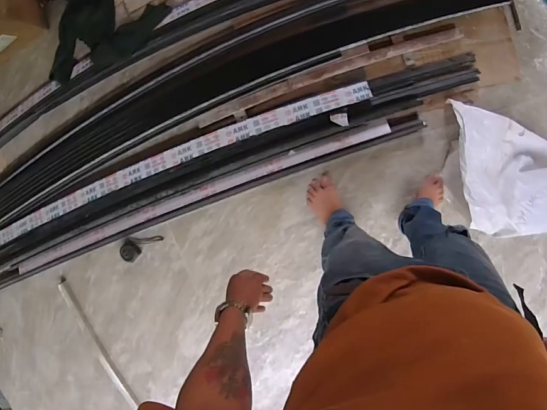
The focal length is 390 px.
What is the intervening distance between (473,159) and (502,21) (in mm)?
613

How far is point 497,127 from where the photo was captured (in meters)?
1.162

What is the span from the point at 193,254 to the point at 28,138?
88.4cm

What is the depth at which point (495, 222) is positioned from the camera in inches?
42.84

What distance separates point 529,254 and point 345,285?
132.5cm

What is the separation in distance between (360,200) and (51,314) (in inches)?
58.06

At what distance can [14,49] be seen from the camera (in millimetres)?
1313

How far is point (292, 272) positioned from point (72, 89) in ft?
3.672

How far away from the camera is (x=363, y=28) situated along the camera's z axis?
123.1 cm

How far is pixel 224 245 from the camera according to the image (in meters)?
1.427

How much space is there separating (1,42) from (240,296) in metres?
1.390

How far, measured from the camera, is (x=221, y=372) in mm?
466

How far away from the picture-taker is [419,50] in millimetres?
1227

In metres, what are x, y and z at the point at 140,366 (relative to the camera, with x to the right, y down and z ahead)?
(-0.620, 0.721, 1.568)

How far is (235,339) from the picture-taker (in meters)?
0.559

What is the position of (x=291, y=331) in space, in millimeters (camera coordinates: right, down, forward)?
(66, 503, 1480)

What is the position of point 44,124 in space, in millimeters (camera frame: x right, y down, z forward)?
(-959, -333, 1374)

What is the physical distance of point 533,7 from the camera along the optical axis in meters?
1.149
